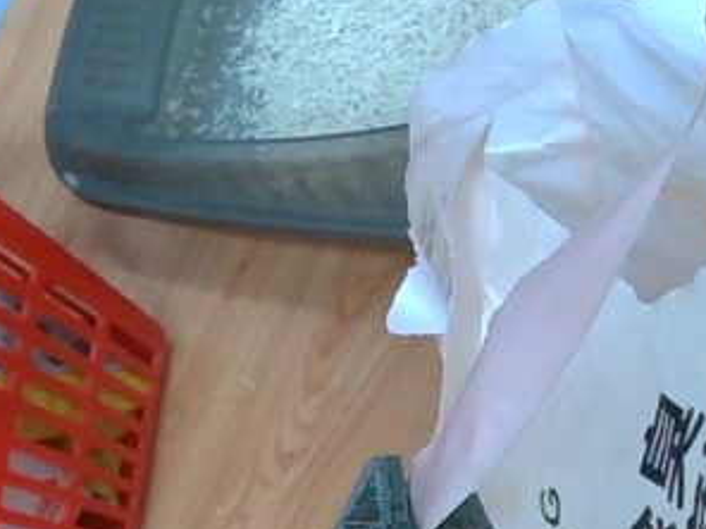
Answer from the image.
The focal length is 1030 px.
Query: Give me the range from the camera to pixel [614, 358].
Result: 0.194 m.
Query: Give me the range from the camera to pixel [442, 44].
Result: 0.524 m.
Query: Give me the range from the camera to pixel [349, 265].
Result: 0.512 m.
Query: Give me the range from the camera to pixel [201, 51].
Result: 0.571 m.
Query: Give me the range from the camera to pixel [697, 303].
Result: 0.218 m.
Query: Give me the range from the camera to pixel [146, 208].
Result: 0.494 m.
